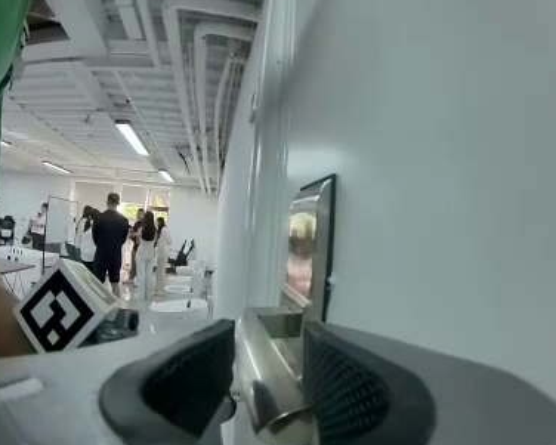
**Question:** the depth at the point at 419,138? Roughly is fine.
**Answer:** approximately 124 mm

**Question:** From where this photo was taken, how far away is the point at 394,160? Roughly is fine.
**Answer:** approximately 147 mm

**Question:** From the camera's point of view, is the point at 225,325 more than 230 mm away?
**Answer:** no

